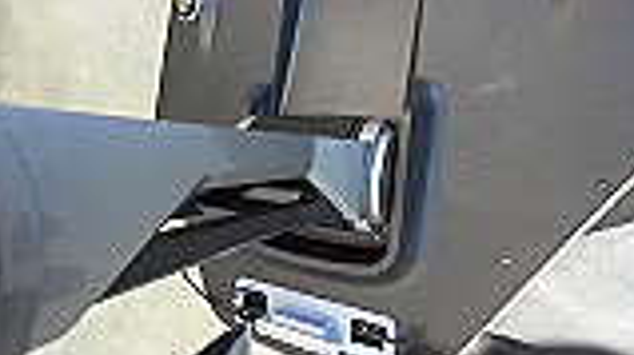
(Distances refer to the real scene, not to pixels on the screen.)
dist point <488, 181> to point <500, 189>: 13 mm
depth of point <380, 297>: 401 mm
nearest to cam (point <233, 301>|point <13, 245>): Point <13, 245>
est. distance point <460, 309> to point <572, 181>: 161 mm
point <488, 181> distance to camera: 362 mm
